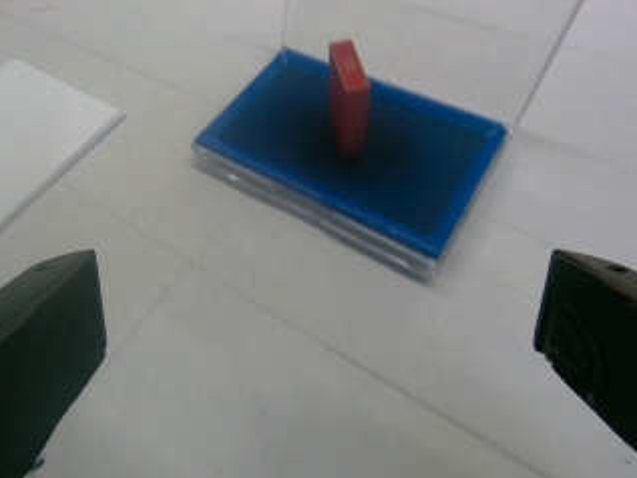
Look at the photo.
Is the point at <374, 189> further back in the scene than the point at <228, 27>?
No
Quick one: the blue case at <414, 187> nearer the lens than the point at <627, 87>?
Yes
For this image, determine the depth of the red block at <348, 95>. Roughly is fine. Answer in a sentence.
The scene depth at the red block at <348, 95> is 181 mm.
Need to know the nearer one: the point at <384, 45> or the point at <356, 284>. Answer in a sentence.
Of the point at <356, 284> and the point at <384, 45>, the one nearer the lens is the point at <356, 284>.
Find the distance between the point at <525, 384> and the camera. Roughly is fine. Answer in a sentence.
The camera sees the point at <525, 384> at a depth of 174 mm.
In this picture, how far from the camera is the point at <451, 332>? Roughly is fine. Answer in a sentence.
In this image, the depth of the point at <451, 332> is roughly 184 mm.
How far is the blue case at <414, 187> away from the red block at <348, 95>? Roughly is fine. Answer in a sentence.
The actual distance between the blue case at <414, 187> and the red block at <348, 95> is close to 52 mm.
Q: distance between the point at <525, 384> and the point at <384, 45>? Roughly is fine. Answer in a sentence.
Going straight from the point at <525, 384> to the point at <384, 45> covers 209 mm.
